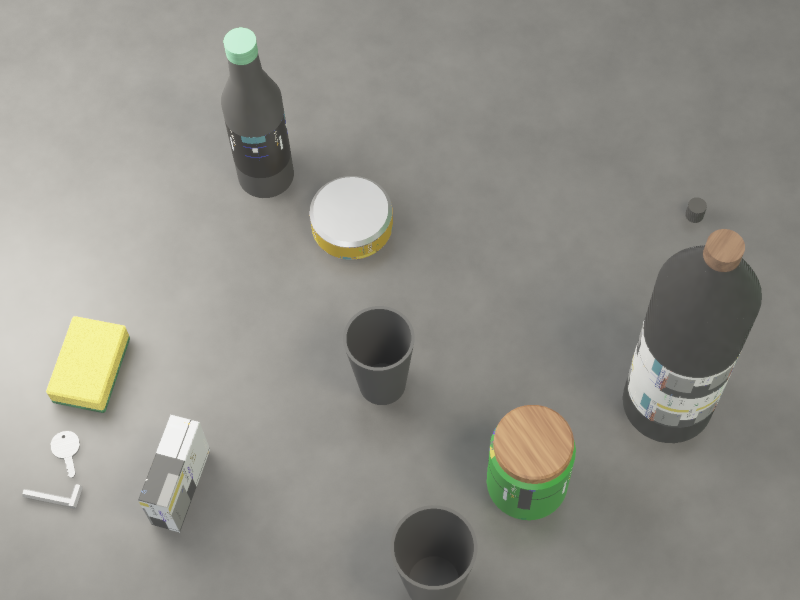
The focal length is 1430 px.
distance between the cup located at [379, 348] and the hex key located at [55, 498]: 1 ft
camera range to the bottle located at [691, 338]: 4 ft
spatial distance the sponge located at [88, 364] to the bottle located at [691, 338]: 2 ft
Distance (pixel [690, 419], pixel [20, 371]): 2 ft
